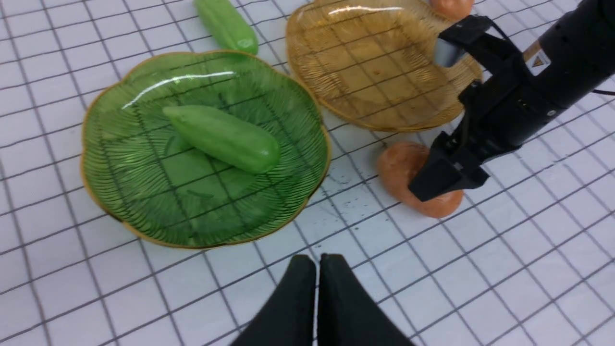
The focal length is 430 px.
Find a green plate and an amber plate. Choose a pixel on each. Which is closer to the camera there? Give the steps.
Green plate: at (144, 201), depth ≈ 44.0 cm
Amber plate: at (375, 72), depth ≈ 57.9 cm
Depths: 44.0 < 57.9
Closer to the camera: green plate
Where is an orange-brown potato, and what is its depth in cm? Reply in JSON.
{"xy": [400, 166], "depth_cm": 44.3}
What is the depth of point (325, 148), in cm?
45.9
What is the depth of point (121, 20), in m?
0.57
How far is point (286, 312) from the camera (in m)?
0.09
